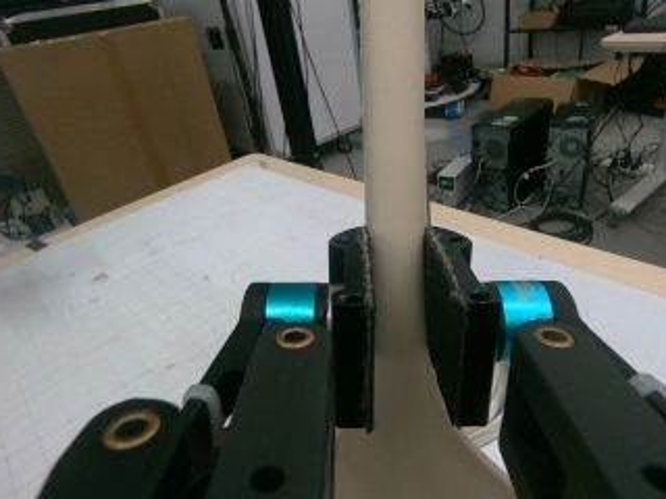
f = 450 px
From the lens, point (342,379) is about 7.9 cm away.
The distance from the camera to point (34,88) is 171.9 cm.
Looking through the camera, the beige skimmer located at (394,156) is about 10.6 cm away.
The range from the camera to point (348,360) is 7.9 cm.
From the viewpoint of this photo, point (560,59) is 284.1 cm away.
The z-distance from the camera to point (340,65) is 252.8 cm.
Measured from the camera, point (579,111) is 169.2 cm away.
